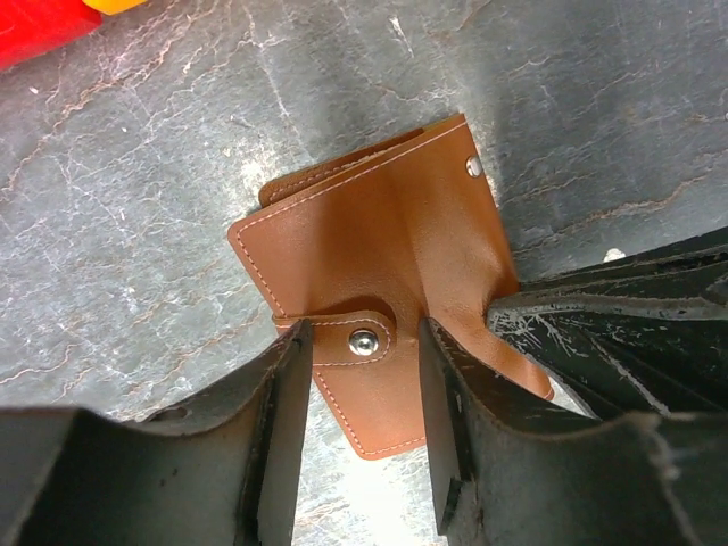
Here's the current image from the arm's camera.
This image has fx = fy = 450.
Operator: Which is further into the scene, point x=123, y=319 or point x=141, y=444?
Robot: point x=123, y=319
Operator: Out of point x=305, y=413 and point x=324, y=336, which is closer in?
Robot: point x=305, y=413
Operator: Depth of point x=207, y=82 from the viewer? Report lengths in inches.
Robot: 5.4 in
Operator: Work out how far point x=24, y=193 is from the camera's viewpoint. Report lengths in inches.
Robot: 6.0 in
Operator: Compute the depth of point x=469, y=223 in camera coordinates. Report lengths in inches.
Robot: 5.6 in
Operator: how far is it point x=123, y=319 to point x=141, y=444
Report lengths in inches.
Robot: 5.7 in
